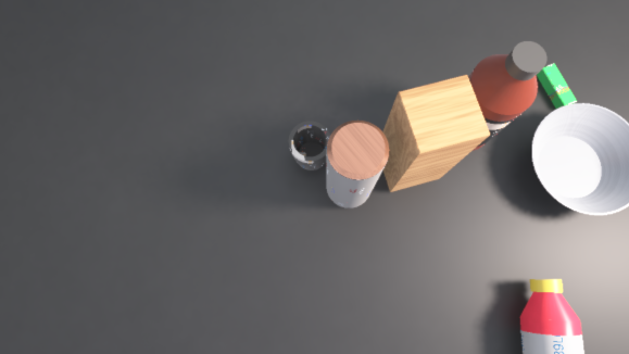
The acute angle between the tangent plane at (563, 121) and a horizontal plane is 54°.
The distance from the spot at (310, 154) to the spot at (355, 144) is 14.1 cm.
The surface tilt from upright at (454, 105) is 90°.
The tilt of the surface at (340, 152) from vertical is 90°.
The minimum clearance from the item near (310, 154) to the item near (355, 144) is 1.0 cm.
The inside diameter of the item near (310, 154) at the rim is 3.7 cm.
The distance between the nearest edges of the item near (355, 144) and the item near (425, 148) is 2.0 cm.
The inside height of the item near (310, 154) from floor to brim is 4.2 cm.
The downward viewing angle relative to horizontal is 74°.
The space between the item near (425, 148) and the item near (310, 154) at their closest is 5.6 cm.
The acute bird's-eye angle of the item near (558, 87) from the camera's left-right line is 67°.
